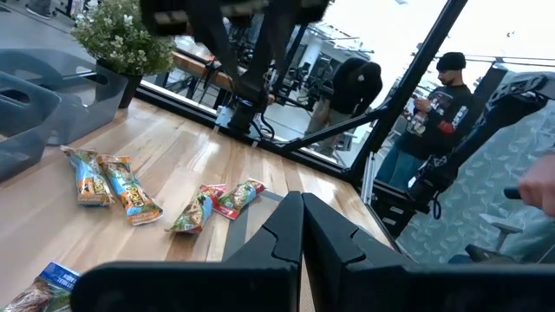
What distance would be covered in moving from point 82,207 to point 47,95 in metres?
0.140

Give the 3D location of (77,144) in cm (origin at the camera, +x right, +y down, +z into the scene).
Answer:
(-30.6, -2.2, 42.0)

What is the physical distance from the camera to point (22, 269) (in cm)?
23.1

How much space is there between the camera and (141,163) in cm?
45.0

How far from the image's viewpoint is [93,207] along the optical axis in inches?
12.78

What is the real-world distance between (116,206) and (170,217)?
6.4 cm

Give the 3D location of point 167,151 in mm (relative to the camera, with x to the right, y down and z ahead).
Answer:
(-209, -14, 522)

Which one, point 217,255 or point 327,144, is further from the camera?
point 327,144

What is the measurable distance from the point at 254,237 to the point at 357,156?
768 mm

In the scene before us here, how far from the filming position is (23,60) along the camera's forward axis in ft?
1.433

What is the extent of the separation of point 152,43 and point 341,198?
52.2 cm

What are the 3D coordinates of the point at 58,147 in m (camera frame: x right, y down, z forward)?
(-0.314, -0.016, 0.394)

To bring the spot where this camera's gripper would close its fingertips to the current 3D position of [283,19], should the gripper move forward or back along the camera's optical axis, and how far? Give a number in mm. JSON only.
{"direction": "forward", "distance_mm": 167}

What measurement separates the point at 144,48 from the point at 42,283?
427 millimetres

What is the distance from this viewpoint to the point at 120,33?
485mm

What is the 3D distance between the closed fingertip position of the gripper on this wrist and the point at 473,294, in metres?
0.075

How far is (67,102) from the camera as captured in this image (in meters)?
0.351

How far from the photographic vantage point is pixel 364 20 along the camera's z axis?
136.65 inches

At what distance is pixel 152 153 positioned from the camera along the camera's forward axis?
48.7 cm

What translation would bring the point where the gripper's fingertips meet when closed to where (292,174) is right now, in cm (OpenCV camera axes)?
(2.1, 2.0, 57.8)

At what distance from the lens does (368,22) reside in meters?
3.471

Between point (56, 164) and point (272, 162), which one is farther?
point (272, 162)

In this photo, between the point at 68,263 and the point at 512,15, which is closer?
the point at 68,263

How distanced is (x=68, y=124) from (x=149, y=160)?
122mm

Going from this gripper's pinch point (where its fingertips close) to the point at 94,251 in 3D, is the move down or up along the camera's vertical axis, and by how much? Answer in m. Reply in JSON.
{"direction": "down", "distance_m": 0.073}

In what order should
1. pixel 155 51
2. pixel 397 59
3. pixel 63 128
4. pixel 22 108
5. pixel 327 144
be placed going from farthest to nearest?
pixel 397 59, pixel 327 144, pixel 155 51, pixel 63 128, pixel 22 108

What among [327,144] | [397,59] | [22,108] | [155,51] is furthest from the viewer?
[397,59]
